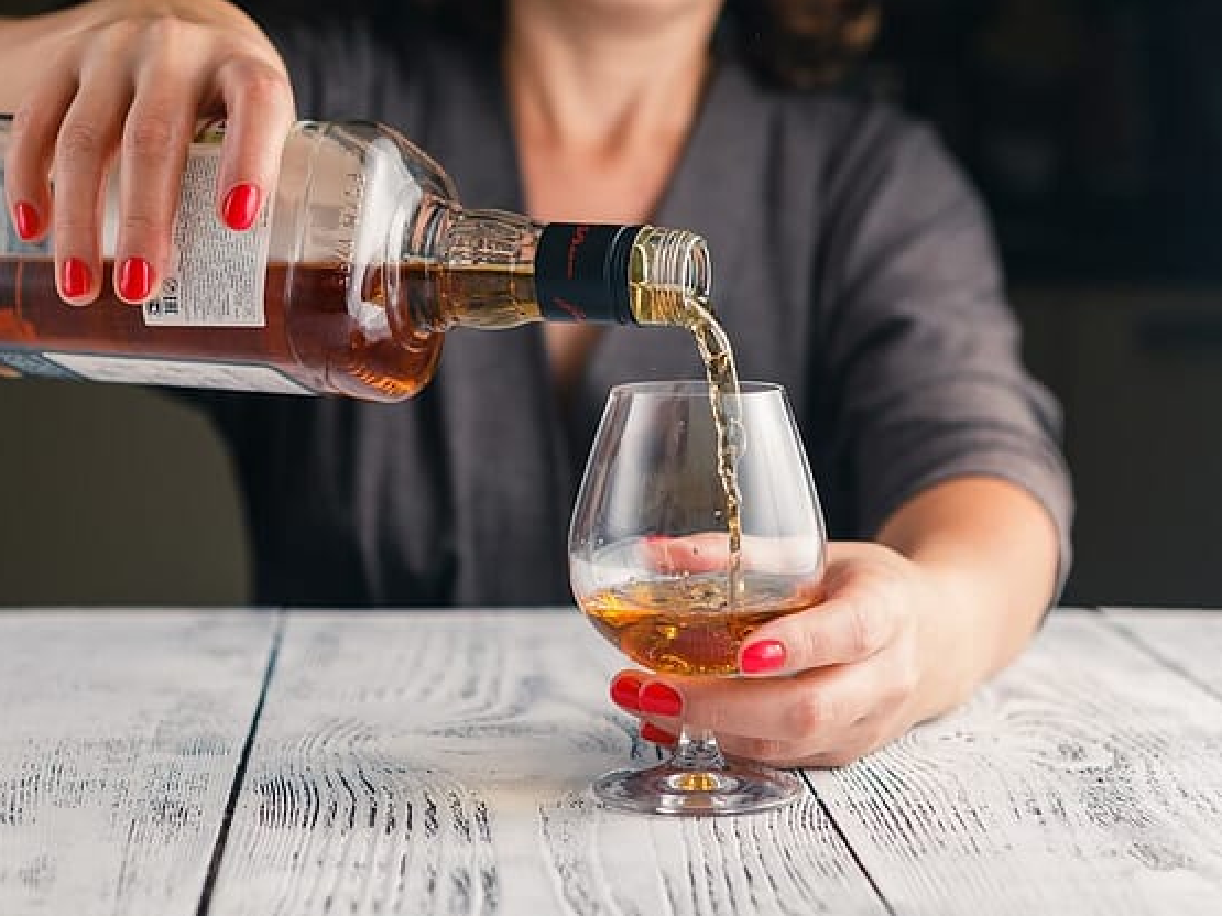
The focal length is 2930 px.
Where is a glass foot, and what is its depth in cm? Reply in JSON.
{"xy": [696, 789], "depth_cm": 93.3}
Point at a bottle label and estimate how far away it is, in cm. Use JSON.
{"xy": [146, 371], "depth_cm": 97.0}
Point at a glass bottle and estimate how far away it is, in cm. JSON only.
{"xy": [258, 282], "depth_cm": 92.7}
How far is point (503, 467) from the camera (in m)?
1.444
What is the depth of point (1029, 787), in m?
0.949
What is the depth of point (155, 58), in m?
0.958
